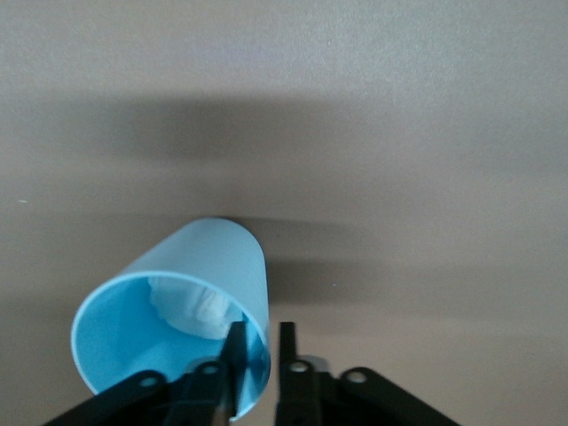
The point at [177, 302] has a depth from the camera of 0.19 m.
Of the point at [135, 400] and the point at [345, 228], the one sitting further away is the point at [345, 228].
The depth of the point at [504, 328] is 0.22 m.
